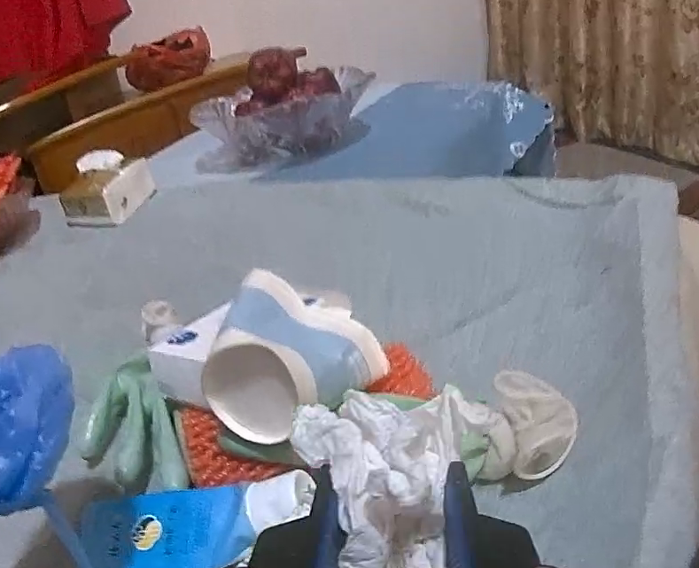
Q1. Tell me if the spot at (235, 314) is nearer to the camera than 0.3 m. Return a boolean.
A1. true

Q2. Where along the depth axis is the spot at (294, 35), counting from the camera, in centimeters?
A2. 191.1 cm

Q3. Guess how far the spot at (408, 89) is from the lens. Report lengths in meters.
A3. 0.997 m

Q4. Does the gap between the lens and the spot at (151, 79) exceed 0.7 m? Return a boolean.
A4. true

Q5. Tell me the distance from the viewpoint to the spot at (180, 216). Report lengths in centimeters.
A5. 60.4 cm

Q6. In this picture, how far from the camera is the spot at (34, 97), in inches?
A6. 43.5 in

